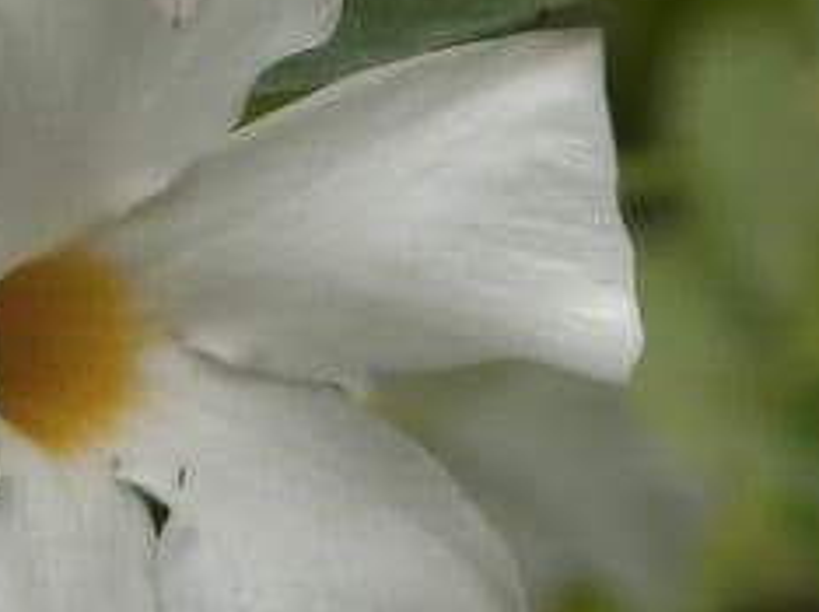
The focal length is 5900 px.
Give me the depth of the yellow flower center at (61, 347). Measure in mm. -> ~404 mm
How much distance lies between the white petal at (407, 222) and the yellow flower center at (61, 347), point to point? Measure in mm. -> ~27 mm
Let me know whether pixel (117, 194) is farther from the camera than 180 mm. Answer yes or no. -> yes
